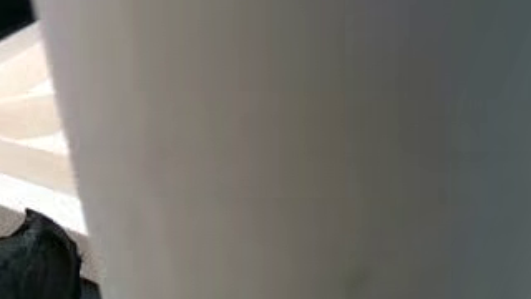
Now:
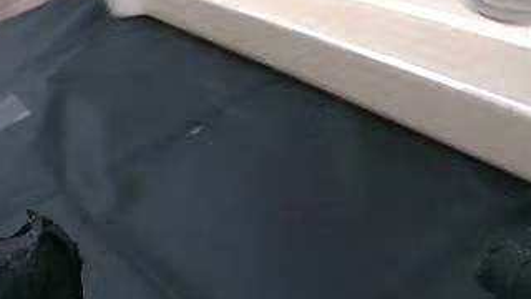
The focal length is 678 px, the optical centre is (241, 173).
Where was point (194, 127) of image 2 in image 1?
out of view
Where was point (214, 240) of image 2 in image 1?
out of view
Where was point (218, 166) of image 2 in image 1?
out of view
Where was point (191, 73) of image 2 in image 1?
out of view
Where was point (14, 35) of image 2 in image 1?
out of view
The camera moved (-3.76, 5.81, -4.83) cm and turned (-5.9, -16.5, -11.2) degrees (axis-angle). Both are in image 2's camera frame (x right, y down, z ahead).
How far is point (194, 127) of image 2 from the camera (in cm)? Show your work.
In image 1: out of view, so can't triangulate
Estimated depth ~ 41.7 cm
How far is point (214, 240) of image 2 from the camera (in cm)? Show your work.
In image 1: out of view, so can't triangulate
Estimated depth ~ 32.2 cm
